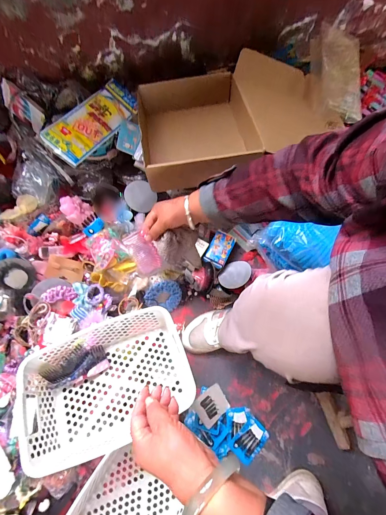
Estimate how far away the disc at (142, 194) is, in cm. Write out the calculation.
Opposite edges: (123, 196), (157, 196)
Actual size ≈ 9.6 cm
Apparent size = 157 - 123 = 34 px
Focal length ≈ 250 px
Depth = focal length · actual size / apparent size = 250 · 9.6 / 34 = 70.6 cm
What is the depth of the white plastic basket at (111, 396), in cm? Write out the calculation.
Opposite edges: (12, 427), (186, 353)
Actual size ≈ 36.7 cm
Apparent size = √((186 - 12)² + (427 - 353)²) = 189 px
Depth = focal length · actual size / apparent size = 250 · 36.7 / 189 = 48.5 cm
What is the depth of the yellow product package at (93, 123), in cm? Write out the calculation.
Opposite edges: (53, 152), (131, 94)
Actual size ≈ 26.5 cm
Apparent size = √((131 - 53)² + (152 - 94)²) = 97 px
Depth = focal length · actual size / apparent size = 250 · 26.5 / 97 = 68.3 cm
